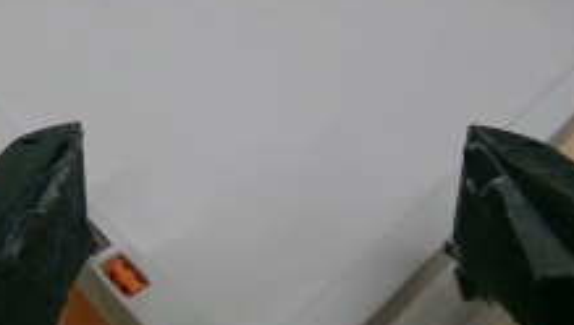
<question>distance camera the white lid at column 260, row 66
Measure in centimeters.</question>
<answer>16.5 centimeters.</answer>
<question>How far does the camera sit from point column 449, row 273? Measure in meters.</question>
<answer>0.320 meters.</answer>
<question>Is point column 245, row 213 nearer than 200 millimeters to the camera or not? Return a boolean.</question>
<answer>True</answer>
